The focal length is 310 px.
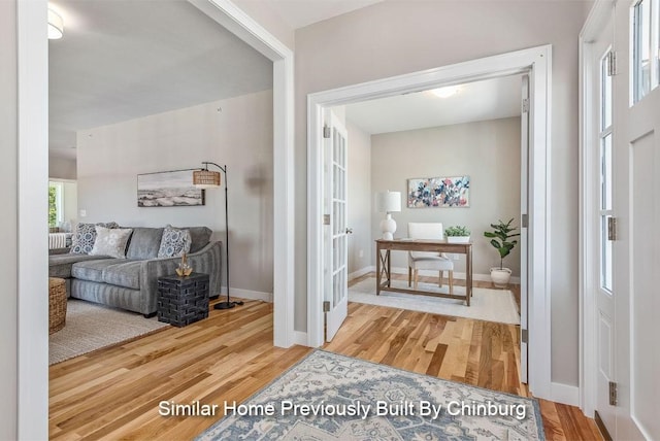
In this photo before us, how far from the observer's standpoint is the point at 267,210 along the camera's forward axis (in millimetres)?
3900

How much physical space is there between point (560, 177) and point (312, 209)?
5.30 ft

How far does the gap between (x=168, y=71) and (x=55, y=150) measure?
597 cm

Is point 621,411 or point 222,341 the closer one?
point 621,411

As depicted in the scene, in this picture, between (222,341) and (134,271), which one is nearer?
(222,341)

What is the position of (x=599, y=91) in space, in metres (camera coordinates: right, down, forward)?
(1.38, -0.66, 1.60)

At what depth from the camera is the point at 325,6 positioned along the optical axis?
7.60 feet

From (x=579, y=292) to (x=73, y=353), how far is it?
11.2ft

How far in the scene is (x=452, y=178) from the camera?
536cm

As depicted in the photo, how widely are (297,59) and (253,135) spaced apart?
1.57m

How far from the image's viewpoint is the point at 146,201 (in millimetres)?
4809

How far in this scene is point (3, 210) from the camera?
1.04 m

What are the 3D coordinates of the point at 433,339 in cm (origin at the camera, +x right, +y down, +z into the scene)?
(87, 101, 265)

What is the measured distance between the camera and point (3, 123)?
1039 mm

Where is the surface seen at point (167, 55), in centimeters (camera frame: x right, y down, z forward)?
(-154, -157, 297)

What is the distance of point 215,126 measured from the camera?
4.23m

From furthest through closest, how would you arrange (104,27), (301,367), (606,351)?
(104,27), (301,367), (606,351)

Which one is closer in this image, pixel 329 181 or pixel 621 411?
pixel 621 411

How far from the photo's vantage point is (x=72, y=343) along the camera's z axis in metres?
2.53

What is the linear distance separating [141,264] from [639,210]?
145 inches

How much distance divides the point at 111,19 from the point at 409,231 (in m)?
4.04

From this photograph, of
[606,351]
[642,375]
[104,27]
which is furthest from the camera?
[104,27]

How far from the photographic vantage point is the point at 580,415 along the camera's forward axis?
1.64 metres
